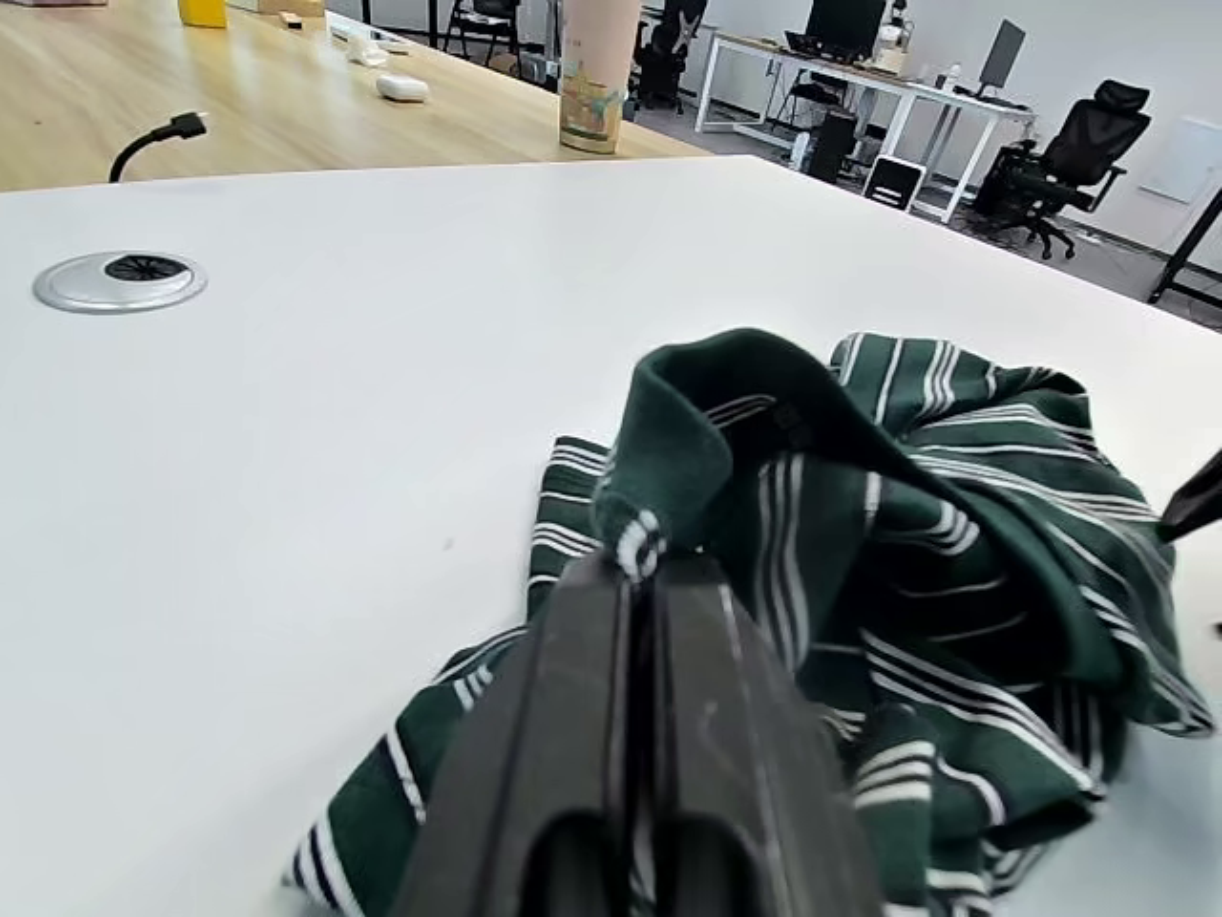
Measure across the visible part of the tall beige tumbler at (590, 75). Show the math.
Real size: about 6.4 cm
Endpoints: (562, 75), (627, 76)
Size in pixels = sqrt((627 - 562)^2 + (76 - 75)^2) = 65 px
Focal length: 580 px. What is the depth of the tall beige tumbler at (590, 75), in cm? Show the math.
Distance = focal length * real size / size in pixels = 580 * 6.4 / 65 = 57.1 cm
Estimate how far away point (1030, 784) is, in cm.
12.7
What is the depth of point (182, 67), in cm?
50.6
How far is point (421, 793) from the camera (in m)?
0.11
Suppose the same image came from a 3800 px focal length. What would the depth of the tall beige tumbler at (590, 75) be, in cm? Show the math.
Distance = focal length * real size / size in pixels = 3800 * 6.4 / 65 = 374.2 cm
